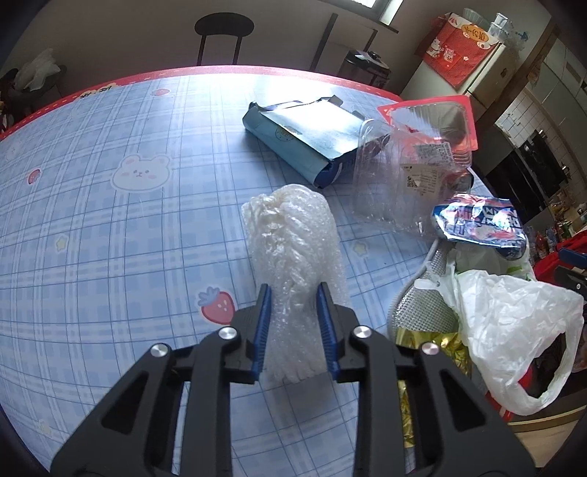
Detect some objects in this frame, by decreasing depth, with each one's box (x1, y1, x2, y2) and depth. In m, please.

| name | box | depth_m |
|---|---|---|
| metal trash can | [337, 50, 390, 88] | 0.865 |
| clear plastic container | [351, 98, 476, 237] | 0.230 |
| silver mesh basket | [388, 240, 458, 338] | 0.171 |
| gold foil wrapper | [396, 328, 471, 447] | 0.154 |

